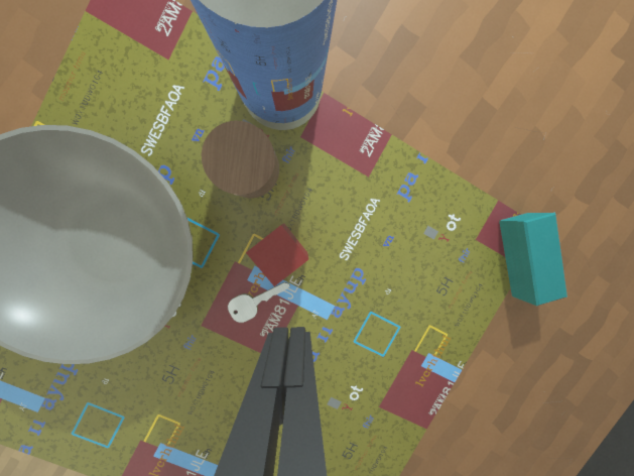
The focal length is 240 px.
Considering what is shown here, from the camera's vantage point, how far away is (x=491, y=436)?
24.2 centimetres

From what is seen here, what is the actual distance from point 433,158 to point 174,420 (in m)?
0.332

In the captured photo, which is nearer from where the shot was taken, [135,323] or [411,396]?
[135,323]

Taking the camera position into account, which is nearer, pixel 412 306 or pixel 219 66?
pixel 219 66

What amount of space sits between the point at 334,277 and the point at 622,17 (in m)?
0.349

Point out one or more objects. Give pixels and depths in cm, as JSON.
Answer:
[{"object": "cylinder", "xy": [240, 159], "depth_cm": 16.4}, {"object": "key", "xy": [251, 303], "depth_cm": 20.7}, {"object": "bowl", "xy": [84, 246], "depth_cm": 19.3}, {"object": "block", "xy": [278, 254], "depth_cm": 17.5}]

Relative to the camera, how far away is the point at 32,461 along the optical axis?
89.5 cm

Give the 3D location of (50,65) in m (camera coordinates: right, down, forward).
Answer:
(-0.203, -0.133, 0.183)

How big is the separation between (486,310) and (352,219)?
15.9cm

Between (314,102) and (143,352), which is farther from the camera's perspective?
(143,352)

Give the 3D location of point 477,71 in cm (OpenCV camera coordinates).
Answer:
(14.1, -14.7, 20.4)

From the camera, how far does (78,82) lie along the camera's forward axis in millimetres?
184

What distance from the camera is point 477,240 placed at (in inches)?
8.62

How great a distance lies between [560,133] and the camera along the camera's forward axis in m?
0.215

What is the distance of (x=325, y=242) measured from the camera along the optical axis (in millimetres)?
210

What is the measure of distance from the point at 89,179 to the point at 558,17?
0.416 meters

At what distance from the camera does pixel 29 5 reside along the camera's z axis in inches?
7.00

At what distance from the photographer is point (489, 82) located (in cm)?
20.6
